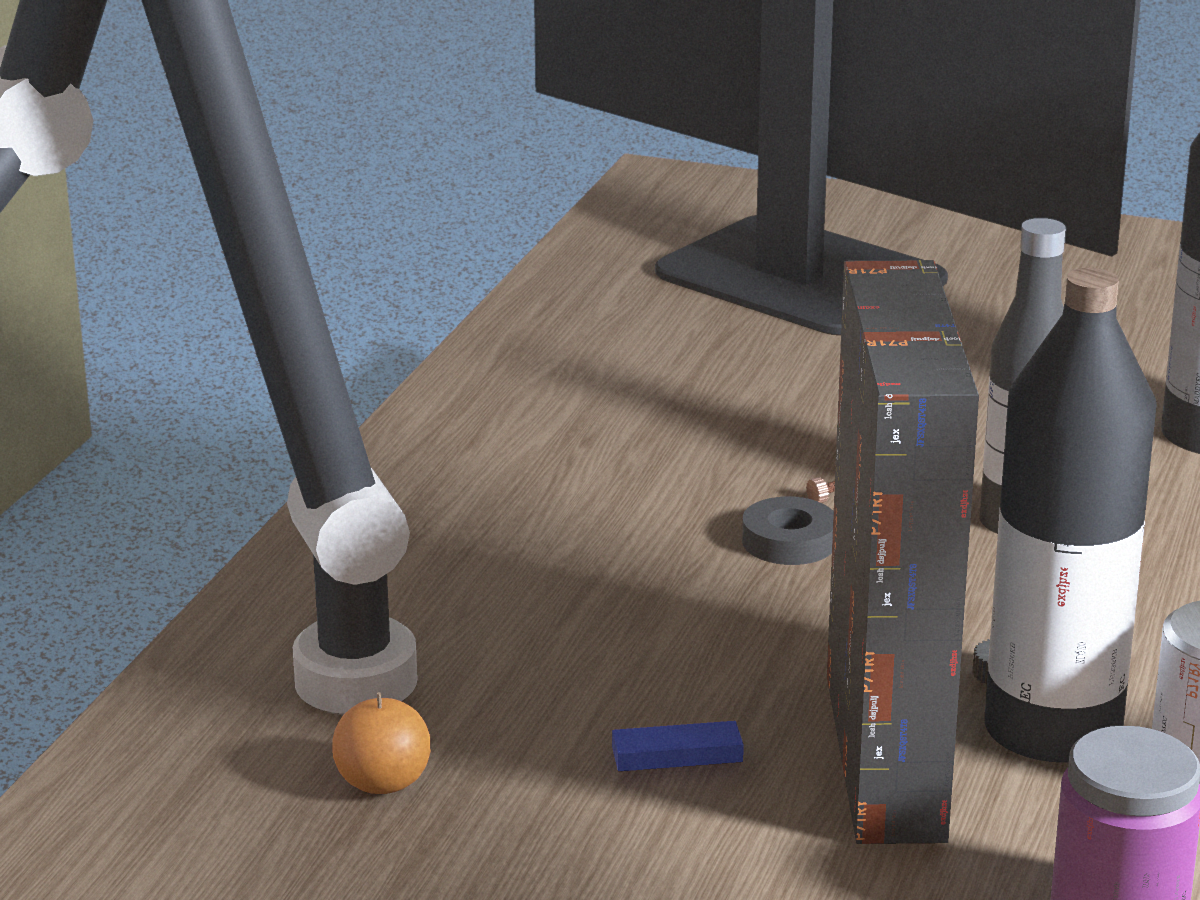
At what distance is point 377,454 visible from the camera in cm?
205.3

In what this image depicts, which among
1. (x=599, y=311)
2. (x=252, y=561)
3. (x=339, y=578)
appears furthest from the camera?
(x=599, y=311)

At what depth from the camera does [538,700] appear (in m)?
1.739

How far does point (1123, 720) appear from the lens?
66.59 inches

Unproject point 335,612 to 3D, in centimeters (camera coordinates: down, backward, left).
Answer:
(10.4, -170.5, 16.9)

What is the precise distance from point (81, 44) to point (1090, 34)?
86.5cm

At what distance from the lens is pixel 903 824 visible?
1.588 m

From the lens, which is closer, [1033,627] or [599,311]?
[1033,627]

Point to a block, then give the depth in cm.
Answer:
(677, 746), 166.3 cm

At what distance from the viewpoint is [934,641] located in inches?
60.28

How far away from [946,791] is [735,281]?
82.7cm

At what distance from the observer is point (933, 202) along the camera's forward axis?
7.304 ft

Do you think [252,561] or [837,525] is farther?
[252,561]

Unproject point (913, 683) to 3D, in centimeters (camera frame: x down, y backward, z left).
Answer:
(13.5, -154.4, -18.1)

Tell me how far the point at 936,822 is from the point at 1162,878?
0.159m

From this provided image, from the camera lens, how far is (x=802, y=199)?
2283 mm

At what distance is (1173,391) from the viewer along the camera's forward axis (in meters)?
2.051

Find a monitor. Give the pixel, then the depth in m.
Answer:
(862, 116), 2.243 m

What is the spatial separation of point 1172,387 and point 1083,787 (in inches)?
25.60
